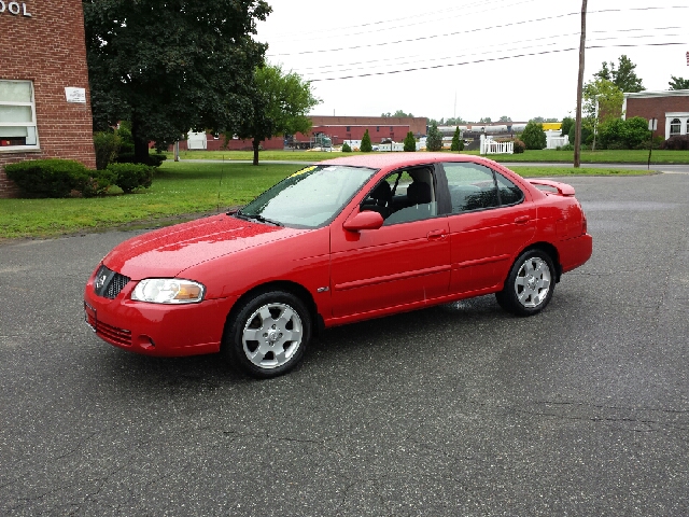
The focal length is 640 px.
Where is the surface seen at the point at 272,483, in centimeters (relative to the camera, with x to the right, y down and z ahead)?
(-36, 112, 318)

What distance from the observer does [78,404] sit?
4.13 meters

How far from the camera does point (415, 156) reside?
5801 mm

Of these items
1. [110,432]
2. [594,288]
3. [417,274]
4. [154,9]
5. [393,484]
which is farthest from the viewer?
[154,9]

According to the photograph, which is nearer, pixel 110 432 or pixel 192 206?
pixel 110 432

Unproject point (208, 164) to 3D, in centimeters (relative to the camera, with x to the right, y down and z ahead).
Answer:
(-922, -638, 4309)

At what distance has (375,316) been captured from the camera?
5.12 m

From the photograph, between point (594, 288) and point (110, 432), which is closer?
point (110, 432)

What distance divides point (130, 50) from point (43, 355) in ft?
77.6

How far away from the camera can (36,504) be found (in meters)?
3.00

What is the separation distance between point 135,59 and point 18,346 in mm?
22646

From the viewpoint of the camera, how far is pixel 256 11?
2995 cm

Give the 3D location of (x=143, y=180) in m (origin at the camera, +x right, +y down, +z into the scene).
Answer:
(-5.84, -2.27, 18.50)

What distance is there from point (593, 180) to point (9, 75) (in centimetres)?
1997

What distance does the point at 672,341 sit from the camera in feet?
17.4

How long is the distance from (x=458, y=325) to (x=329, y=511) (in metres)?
3.15

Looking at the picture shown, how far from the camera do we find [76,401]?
4.18 metres

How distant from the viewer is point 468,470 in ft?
10.8

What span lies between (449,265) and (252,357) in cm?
193

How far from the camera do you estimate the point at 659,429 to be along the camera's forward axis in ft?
12.3

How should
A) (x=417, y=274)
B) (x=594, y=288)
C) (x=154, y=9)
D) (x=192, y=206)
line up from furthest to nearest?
(x=154, y=9), (x=192, y=206), (x=594, y=288), (x=417, y=274)

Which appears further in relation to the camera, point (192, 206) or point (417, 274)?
point (192, 206)

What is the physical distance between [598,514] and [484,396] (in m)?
1.36
